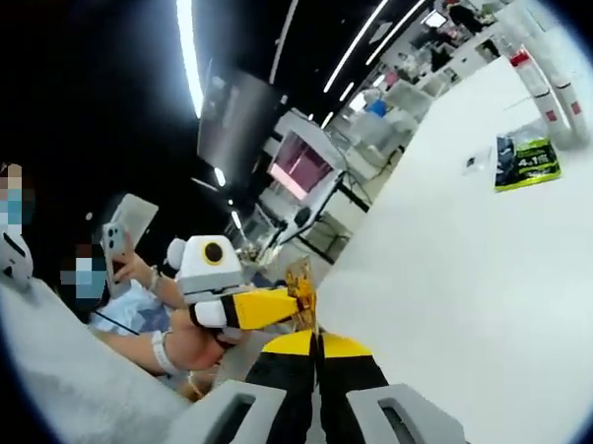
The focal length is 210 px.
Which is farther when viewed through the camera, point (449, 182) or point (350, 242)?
point (350, 242)

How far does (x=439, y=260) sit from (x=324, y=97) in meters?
5.694

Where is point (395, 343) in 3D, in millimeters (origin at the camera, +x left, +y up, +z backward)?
(-117, -145, -198)

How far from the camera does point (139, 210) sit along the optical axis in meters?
2.006

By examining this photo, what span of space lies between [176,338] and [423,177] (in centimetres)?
56.1

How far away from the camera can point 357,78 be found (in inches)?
177.55

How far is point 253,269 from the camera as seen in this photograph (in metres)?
2.269

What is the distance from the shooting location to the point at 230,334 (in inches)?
7.92

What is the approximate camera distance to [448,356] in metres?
0.124

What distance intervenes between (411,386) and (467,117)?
2.065ft

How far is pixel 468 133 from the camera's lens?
33.3 centimetres

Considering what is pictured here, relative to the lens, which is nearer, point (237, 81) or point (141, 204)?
point (237, 81)

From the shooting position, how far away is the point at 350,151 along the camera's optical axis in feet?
10.717

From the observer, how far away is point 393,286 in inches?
11.02

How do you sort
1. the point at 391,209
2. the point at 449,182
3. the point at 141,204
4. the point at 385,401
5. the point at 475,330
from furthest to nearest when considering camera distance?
the point at 141,204 > the point at 391,209 > the point at 449,182 > the point at 475,330 > the point at 385,401

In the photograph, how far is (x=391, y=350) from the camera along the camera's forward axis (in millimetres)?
193

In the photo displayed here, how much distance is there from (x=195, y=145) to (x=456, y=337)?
334.9cm

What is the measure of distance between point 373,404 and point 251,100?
2.476 feet

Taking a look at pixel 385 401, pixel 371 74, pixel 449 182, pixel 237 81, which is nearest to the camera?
pixel 385 401

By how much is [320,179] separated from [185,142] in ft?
8.485

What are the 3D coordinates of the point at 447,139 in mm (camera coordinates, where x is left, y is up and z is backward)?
(-396, 233, -418)

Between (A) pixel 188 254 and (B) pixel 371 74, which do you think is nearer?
(A) pixel 188 254

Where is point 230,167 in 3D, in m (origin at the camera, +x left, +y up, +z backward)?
(0.320, 0.265, -0.957)
